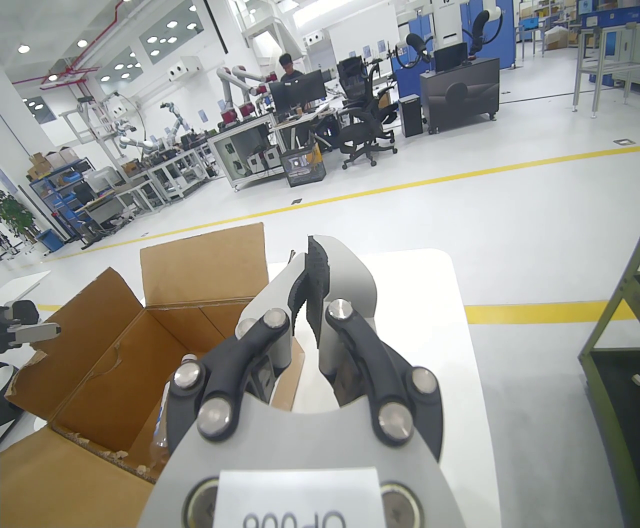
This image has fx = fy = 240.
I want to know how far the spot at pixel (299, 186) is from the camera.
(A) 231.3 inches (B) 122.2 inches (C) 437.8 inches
(B)

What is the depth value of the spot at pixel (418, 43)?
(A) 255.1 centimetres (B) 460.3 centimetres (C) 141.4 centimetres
(A)

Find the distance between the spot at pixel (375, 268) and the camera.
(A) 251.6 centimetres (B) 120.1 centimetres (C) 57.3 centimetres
(C)

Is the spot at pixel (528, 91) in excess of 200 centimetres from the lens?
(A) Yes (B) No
(A)

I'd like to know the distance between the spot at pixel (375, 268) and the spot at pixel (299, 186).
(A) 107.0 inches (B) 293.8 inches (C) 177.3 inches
(A)

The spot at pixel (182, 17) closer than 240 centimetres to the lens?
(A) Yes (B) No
(B)

